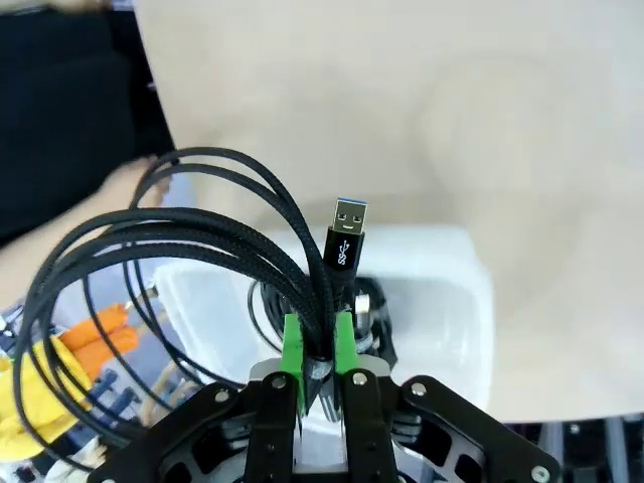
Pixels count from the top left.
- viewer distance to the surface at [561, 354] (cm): 34
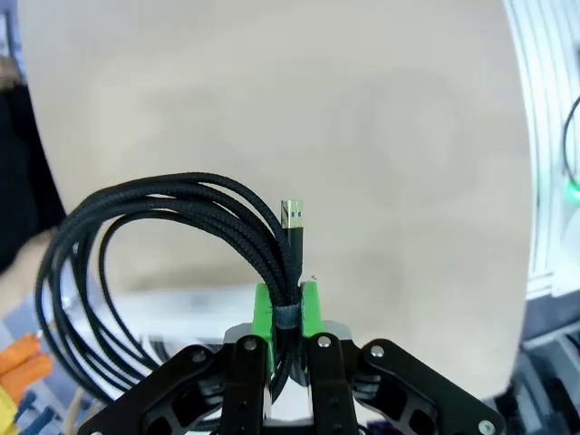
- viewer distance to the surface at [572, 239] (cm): 43
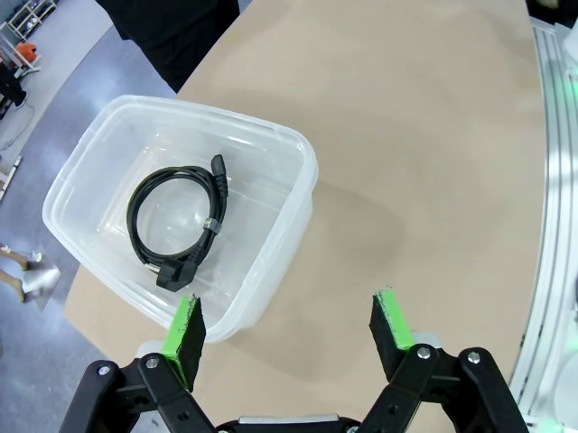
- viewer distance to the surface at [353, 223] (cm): 37
